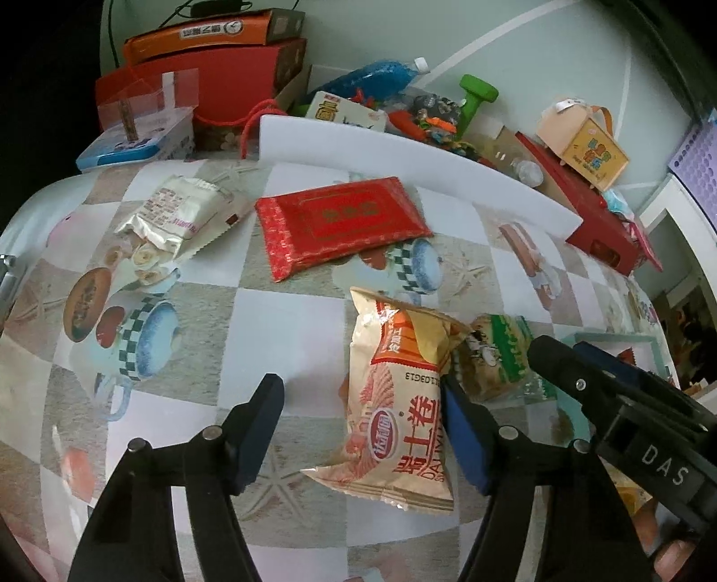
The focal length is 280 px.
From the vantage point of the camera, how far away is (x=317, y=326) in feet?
0.470

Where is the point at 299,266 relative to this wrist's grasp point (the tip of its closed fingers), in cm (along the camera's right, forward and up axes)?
(-3.2, 2.1, 5.8)

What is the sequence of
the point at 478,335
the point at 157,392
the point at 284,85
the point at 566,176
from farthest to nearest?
the point at 566,176, the point at 284,85, the point at 478,335, the point at 157,392

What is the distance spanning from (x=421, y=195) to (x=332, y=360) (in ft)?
0.526

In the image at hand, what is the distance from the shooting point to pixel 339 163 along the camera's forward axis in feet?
0.732

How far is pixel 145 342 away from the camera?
0.366ft

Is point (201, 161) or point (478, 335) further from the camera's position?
point (201, 161)

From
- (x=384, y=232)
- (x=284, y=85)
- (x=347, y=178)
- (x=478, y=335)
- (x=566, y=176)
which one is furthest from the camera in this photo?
(x=566, y=176)

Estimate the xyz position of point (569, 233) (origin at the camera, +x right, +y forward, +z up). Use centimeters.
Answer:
(29.2, 28.5, 10.3)

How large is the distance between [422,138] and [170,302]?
1.148ft

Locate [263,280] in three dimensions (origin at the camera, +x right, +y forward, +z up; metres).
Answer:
(-0.053, 0.148, 0.015)

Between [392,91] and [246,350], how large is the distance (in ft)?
1.455

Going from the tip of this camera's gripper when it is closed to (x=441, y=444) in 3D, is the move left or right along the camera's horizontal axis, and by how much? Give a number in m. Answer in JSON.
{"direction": "right", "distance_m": 0.031}

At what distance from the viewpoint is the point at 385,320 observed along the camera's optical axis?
121mm

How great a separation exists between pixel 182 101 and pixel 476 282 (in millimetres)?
398

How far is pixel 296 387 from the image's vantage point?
125 millimetres

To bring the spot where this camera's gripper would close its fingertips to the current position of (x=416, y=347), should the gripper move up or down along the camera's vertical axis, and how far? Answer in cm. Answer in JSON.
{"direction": "up", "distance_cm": 1.9}

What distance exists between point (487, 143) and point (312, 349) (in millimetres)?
566

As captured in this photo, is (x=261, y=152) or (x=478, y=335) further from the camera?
(x=261, y=152)

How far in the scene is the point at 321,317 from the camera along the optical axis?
146 millimetres

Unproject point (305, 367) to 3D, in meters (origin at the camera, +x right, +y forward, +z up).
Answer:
(-0.025, 0.131, -0.029)

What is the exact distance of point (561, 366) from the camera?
9.7cm

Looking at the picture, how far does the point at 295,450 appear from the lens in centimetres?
11.0

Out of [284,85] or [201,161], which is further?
[284,85]

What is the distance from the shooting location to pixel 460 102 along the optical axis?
36.8cm

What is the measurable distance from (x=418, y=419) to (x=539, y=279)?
0.201m

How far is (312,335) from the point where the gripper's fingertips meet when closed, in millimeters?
32
